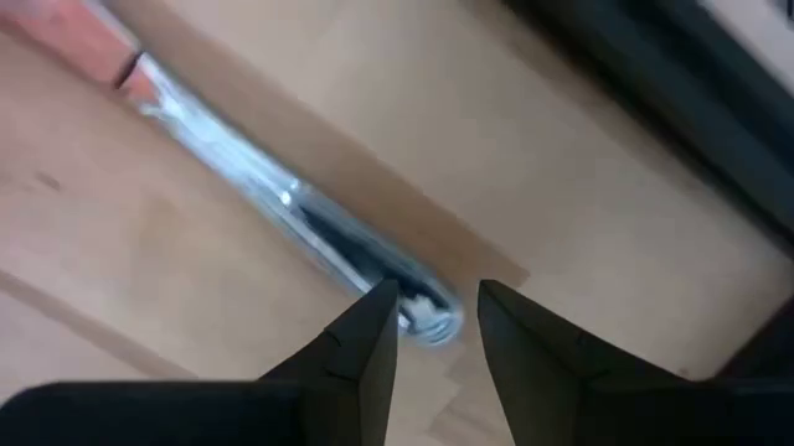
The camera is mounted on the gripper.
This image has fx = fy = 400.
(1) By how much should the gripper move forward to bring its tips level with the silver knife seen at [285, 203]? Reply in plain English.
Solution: To be level with the silver knife seen at [285, 203], the gripper must still advance 1.4 cm.
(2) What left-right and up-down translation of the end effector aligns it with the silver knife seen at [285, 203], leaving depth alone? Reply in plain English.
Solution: Lining the jaws up with the silver knife seen at [285, 203] requires a translation of 4.3 cm to the left and 2.2 cm up.
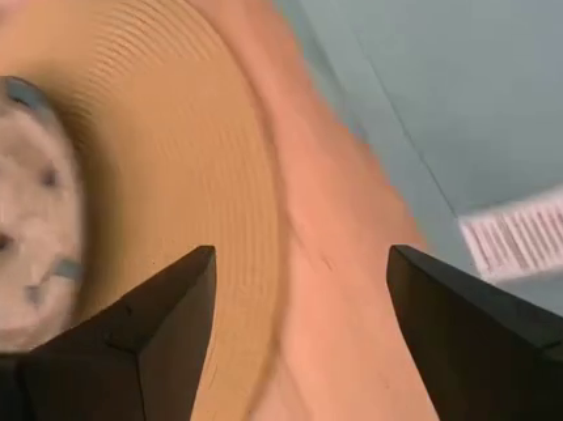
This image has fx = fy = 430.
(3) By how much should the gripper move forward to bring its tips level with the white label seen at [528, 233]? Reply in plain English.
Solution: To be level with the white label seen at [528, 233], the gripper must still advance 4.6 cm.
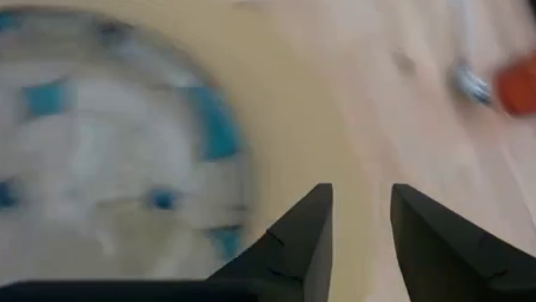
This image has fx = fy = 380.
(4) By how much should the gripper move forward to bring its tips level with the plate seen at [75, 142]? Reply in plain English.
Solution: To be level with the plate seen at [75, 142], the gripper must still advance 11.3 cm.
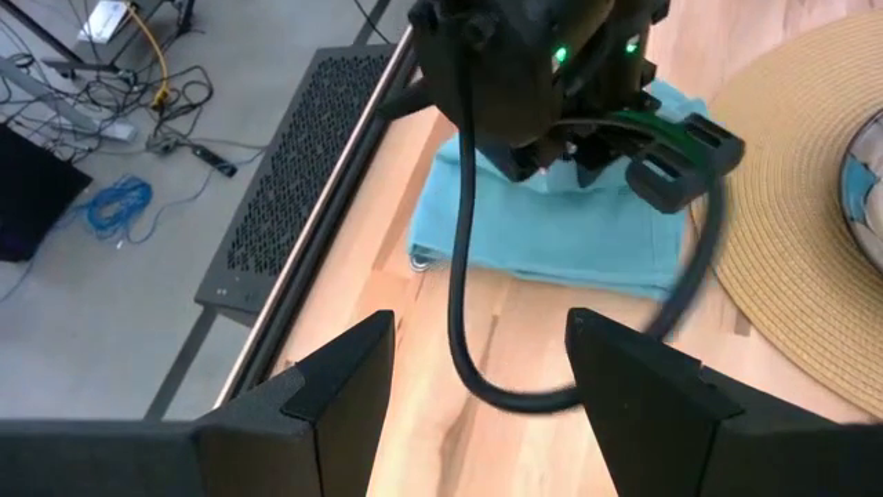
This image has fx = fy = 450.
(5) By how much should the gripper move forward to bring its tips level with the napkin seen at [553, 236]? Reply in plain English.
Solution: To be level with the napkin seen at [553, 236], the gripper must still advance 27.0 cm.
